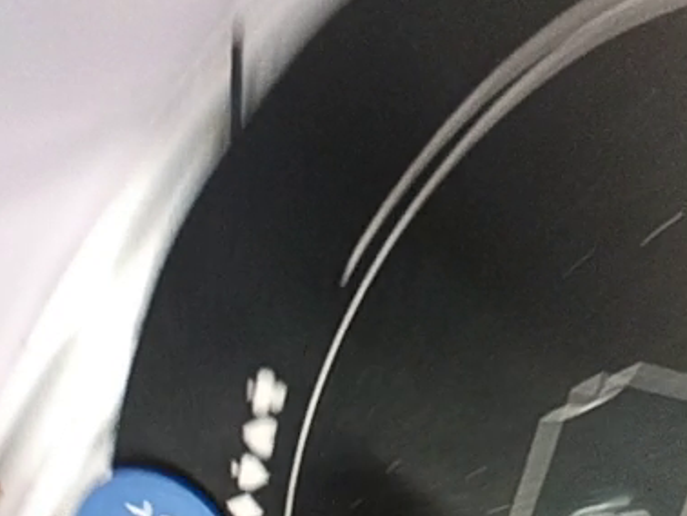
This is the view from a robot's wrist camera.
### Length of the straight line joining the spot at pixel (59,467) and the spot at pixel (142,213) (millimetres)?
87

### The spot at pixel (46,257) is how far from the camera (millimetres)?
192

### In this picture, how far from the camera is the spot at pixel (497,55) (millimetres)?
135

